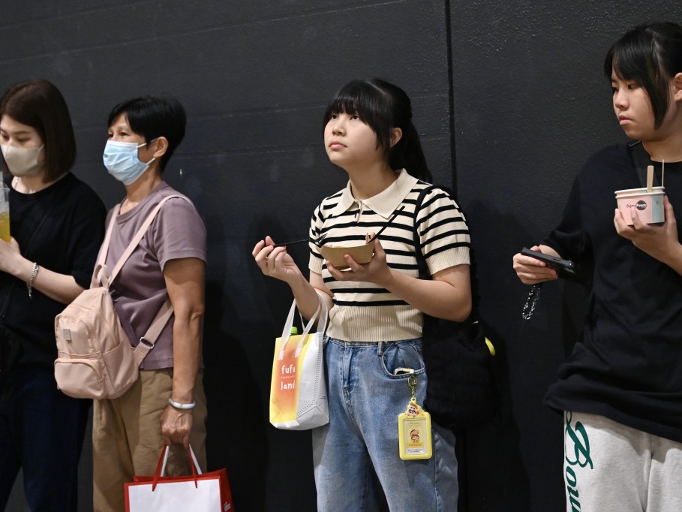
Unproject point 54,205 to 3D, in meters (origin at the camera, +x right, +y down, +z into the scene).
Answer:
(-0.99, -0.17, 2.67)

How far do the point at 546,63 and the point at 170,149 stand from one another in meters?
1.31

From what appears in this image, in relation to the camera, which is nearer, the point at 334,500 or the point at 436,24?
the point at 334,500

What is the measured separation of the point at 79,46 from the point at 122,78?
271mm

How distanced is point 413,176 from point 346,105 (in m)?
0.30

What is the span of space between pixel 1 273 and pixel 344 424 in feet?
4.32

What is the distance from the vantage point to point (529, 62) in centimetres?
250

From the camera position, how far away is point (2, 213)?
261 centimetres

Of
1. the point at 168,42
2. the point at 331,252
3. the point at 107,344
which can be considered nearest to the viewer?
the point at 331,252

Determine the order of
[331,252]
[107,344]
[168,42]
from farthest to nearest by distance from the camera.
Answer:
[168,42] > [107,344] > [331,252]

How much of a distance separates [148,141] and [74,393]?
0.87 m

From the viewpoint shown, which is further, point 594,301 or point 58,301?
point 58,301

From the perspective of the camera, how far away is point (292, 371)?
226 cm

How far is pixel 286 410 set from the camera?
2240 millimetres

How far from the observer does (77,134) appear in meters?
3.29

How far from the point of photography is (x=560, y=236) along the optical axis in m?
2.19

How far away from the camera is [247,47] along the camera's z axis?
9.67 feet

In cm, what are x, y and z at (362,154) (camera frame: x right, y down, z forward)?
(6, -29, 221)

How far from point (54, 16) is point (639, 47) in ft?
8.13

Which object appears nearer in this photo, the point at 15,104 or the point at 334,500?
the point at 334,500

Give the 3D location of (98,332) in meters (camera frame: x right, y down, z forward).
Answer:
(-0.75, 0.24, 2.40)

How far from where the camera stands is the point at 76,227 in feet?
8.74

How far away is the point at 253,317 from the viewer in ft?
9.68
